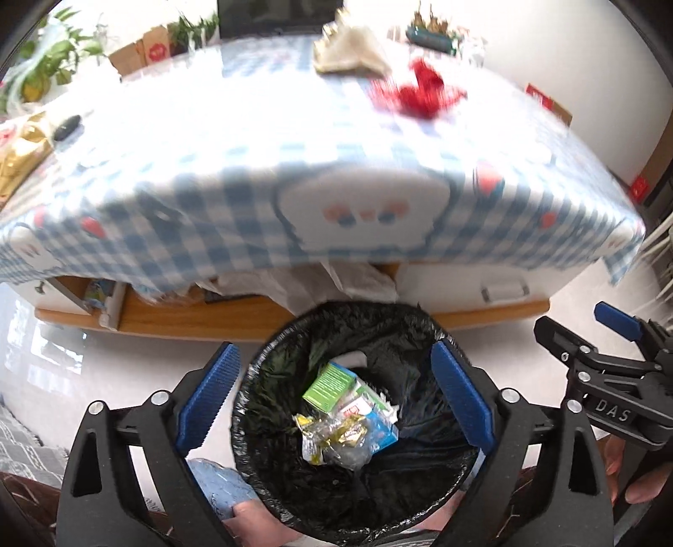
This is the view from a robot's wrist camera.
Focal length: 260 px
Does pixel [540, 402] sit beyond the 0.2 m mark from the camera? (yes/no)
Yes.
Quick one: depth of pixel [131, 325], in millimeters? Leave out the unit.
358
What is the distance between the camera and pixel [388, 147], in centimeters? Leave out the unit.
12.9
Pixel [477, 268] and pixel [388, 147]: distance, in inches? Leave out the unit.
8.7
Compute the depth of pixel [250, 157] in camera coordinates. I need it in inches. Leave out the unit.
4.6
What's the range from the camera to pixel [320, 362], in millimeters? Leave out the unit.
371
